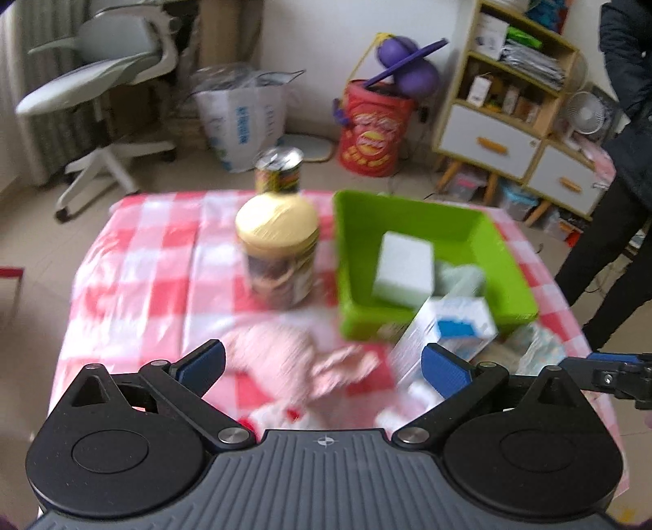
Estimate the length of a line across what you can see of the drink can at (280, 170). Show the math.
True size ≈ 5.0 cm
Endpoints: (255, 170), (300, 170)
Size in the image = 300 - 255 = 45 px
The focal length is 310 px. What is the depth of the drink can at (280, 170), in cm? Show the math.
Distance from the camera = focal length * true size / size in the image = 310 * 5.0 / 45 = 34.4 cm
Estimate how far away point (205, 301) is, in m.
0.341
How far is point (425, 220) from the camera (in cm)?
44.1
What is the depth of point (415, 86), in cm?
85.6
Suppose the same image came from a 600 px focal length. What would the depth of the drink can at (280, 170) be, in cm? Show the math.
Distance from the camera = focal length * true size / size in the image = 600 * 5.0 / 45 = 66.7 cm
